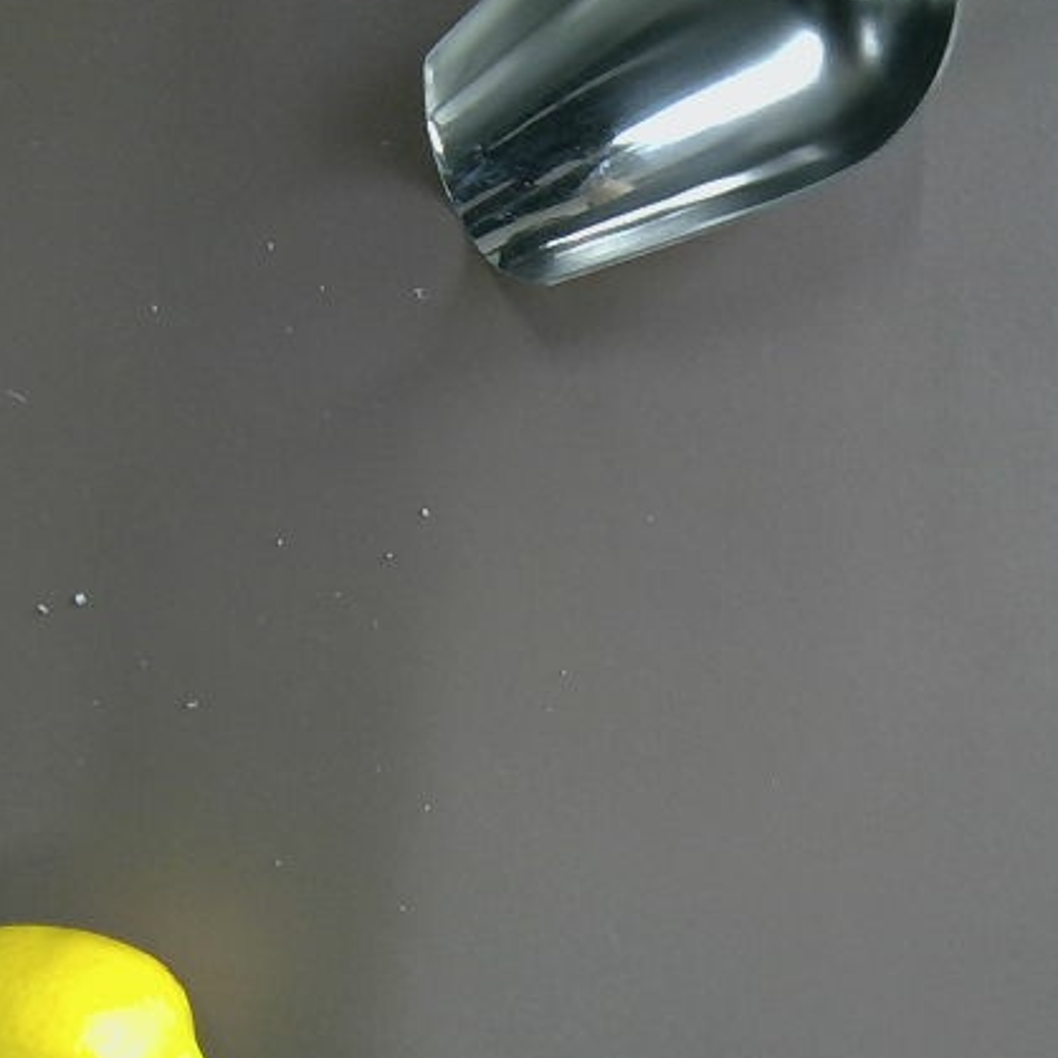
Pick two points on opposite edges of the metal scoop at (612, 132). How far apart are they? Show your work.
Actual size ≈ 12.7 cm
Endpoints: (429, 132), (894, 132)
Size in the image = 894 - 429 = 465 px
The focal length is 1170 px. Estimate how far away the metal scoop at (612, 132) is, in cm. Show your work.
Depth = focal length × actual size / size in the image = 1170 × 12.7 / 465 = 32.0 cm
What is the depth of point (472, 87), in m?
0.316
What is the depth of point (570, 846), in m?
0.349
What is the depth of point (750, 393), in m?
0.342
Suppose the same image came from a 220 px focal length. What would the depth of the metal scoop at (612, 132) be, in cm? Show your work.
Depth = focal length × actual size / size in the image = 220 × 12.7 / 465 = 6.0 cm
